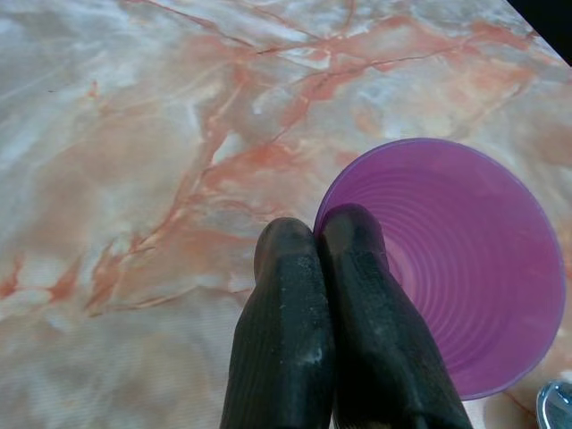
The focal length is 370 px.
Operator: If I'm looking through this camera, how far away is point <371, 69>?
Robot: 307 mm.
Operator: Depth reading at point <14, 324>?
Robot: 162 mm.
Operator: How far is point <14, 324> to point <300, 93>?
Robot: 225 mm.
